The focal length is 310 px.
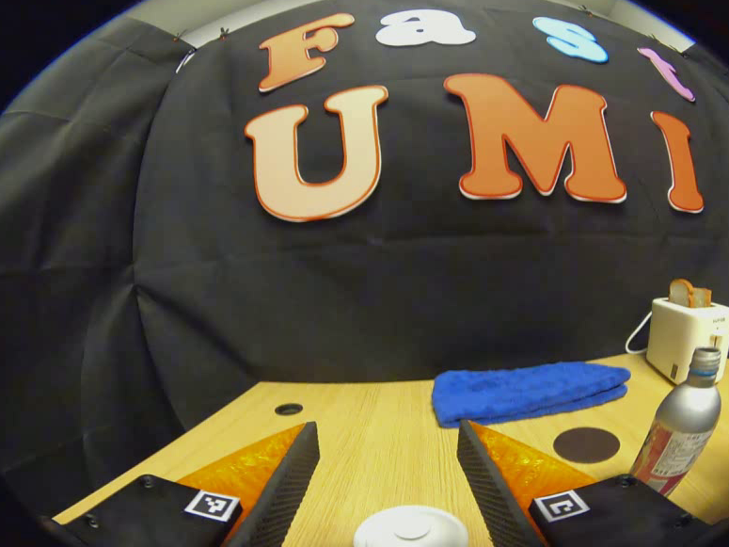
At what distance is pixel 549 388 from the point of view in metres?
0.401

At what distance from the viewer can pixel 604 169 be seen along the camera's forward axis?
0.431 meters

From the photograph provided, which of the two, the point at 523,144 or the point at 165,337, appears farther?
the point at 165,337

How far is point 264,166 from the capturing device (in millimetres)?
593

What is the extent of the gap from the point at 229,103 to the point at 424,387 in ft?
2.946

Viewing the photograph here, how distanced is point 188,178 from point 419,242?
57.0 cm

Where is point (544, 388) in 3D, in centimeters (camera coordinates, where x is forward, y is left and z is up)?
(40.7, -30.3, -21.4)

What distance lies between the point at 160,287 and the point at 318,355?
43.2 cm

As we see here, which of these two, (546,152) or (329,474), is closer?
(329,474)

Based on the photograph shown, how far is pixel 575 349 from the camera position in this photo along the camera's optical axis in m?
0.508

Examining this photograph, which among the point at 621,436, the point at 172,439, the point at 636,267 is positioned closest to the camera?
the point at 621,436

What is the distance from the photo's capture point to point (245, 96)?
0.587 m

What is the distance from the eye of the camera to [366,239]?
0.570 meters

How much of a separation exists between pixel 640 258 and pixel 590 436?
433mm

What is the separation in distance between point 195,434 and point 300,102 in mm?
779

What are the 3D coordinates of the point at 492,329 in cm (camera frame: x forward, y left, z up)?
(54.5, -25.2, -12.3)

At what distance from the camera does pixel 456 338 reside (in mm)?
564

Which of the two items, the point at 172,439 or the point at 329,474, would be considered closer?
the point at 329,474

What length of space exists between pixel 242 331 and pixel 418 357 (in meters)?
0.395

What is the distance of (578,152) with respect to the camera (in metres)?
0.440

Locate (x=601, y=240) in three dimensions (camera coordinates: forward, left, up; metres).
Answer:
(0.465, -0.471, 0.091)

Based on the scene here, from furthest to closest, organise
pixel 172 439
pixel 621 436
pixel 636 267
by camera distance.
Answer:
1. pixel 172 439
2. pixel 636 267
3. pixel 621 436

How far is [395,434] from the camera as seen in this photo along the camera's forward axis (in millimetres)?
398
